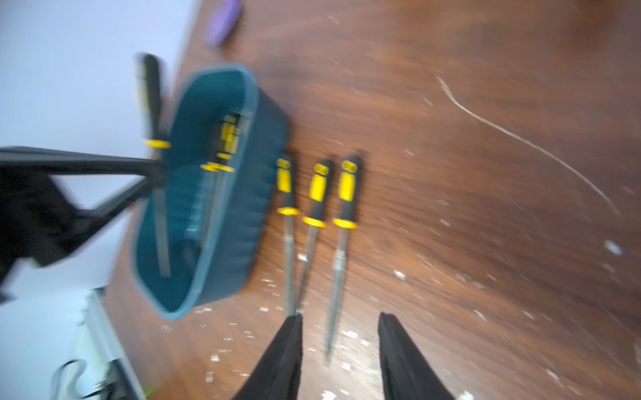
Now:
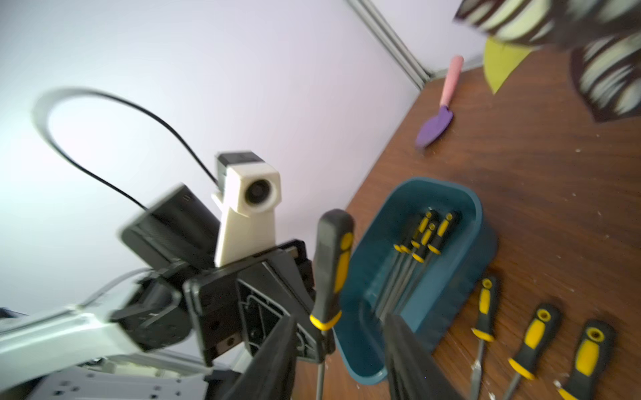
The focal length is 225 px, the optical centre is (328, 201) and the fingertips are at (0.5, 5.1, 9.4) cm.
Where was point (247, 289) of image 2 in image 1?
out of view
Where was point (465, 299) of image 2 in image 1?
[272, 188]
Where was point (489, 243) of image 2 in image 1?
[278, 124]
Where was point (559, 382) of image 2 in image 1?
[337, 217]
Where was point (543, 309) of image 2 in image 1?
[319, 163]
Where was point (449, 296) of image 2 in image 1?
[252, 187]
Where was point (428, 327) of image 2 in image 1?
[239, 224]
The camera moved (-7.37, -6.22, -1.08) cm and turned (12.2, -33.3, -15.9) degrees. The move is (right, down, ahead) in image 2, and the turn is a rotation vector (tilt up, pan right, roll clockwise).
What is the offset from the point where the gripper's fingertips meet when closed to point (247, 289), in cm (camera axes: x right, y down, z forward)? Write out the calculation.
Match in image 1: out of view, so can't triangulate
Depth by eye ≈ 16.6 cm
Right of the camera ≈ -5.9 cm
Down from the camera ≈ 6.1 cm
Offset = (right, down, depth) − fingertips = (-5.9, 6.1, 16.6) − (0.5, 5.1, 9.4) = (-6.4, 1.0, 7.2) cm
Would closing now pinch that exact spot? no
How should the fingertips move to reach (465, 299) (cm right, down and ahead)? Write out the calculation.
Match in image 1: (272, 188)
Lens distortion: small
Without the rotation = (272, 188) rotated by (-12.2, 33.3, 15.9) degrees = (405, 241)
Shift in x = 405 − 465 = -60 px
Pixels from centre = 405 − 328 = 77 px
Depth = (focal length × move right − pixels from centre × move ahead) / shift = (225 × (-7.37) − 77 × (-1.08)) / (-60) = (-1658.25 − (-83.16)) / (-60) = -1575.09 / (-60) = 26.3 cm
Right of the camera ≈ 16.0 cm
Down from the camera ≈ 10.7 cm
Offset = (right, down, depth) − fingertips = (16.0, 10.7, 26.3) − (0.5, 5.1, 9.4) = (15.5, 5.6, 16.9) cm
Would closing now pinch that exact spot? no
